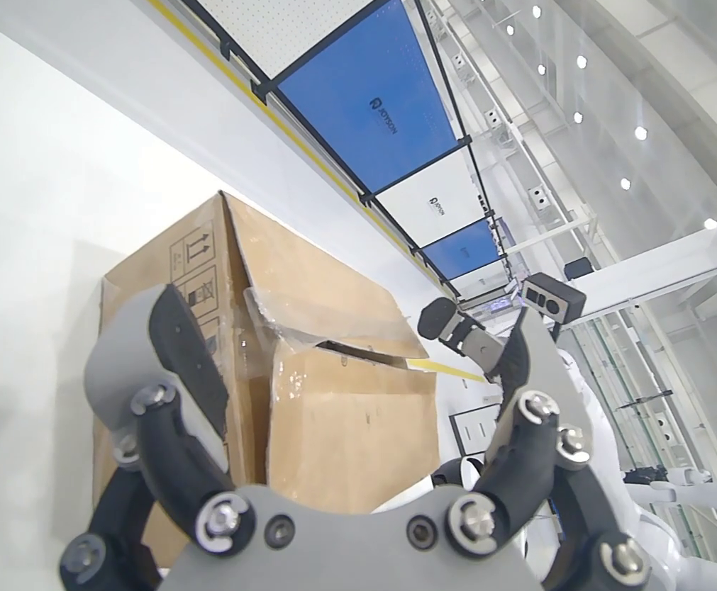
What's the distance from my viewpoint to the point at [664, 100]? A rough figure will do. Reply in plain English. The range from the camera to the point at [664, 100] is 205 inches.
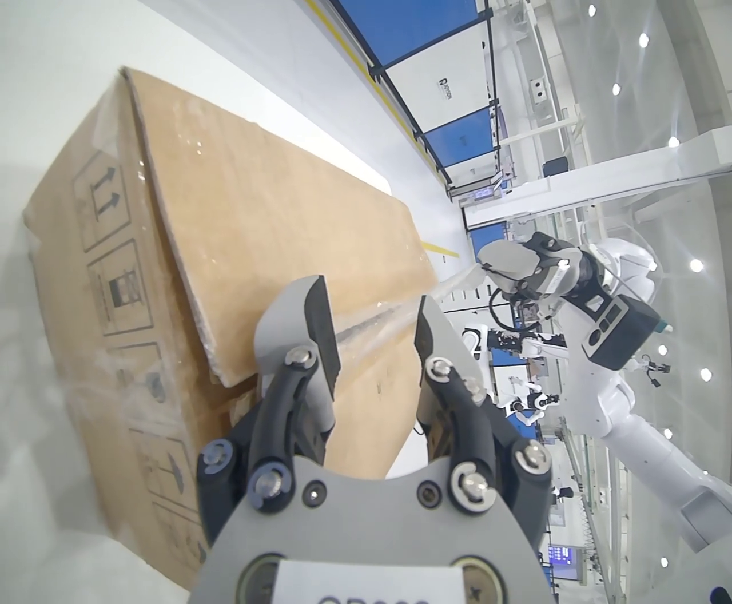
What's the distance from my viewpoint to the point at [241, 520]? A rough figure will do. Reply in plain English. The range from the camera to the point at [241, 520] is 2 inches.
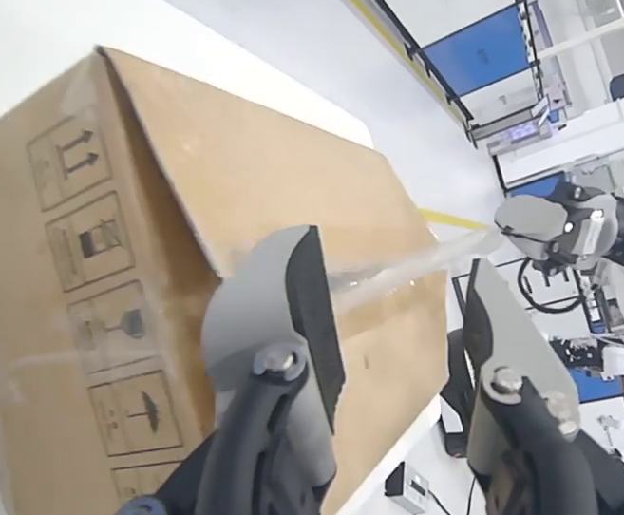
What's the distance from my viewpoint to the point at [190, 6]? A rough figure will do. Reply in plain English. The range from the camera to the point at [190, 6] is 65 inches.
